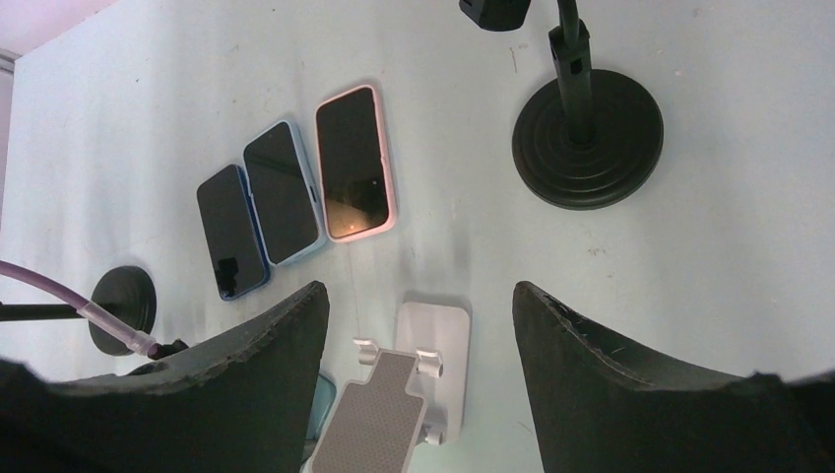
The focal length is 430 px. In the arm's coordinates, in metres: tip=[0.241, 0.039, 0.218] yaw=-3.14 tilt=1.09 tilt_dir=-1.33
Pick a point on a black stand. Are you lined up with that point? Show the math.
Black stand: pixel (590, 125)
Where the gripper would land, going straight down: (531, 296)
Error right in the picture ≈ 0.054 m
Error up in the picture ≈ 0.117 m
Picture right, in the arm's axes = (cos(yaw), sin(yaw)) = (cos(-3.14), sin(-3.14)) = (-1.000, -0.002)
Picture up, in the arm's axes = (-sin(yaw), cos(yaw)) = (0.002, -1.000)
Move = error right × picture right + error up × picture up = 0.054 × (-1.000, -0.002) + 0.117 × (0.002, -1.000) = (-0.054, -0.117) m
Target = tip + move = (0.241, 0.039) + (-0.054, -0.117) = (0.187, -0.078) m
Length of the move = √((-0.054)² + (-0.117)²) = 0.129 m
Lined up (within 0.02 m)? 0.129 ≥ 0.02, so no
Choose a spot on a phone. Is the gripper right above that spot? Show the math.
Phone: pixel (354, 172)
Where the gripper would land, going straight down: (531, 296)
Error right in the picture ≈ -0.160 m
Error up in the picture ≈ 0.120 m
Picture right, in the arm's axes = (cos(yaw), sin(yaw)) = (cos(-3.14), sin(-3.14)) = (-1.000, -0.002)
Picture up, in the arm's axes = (-sin(yaw), cos(yaw)) = (0.002, -1.000)
Move = error right × picture right + error up × picture up = -0.160 × (-1.000, -0.002) + 0.120 × (0.002, -1.000) = (0.160, -0.120) m
Target = tip + move = (0.241, 0.039) + (0.160, -0.120) = (0.401, -0.081) m
Length of the move = √(0.160² + (-0.120)²) = 0.200 m
Lined up (within 0.02 m)? 0.200 ≥ 0.02, so no
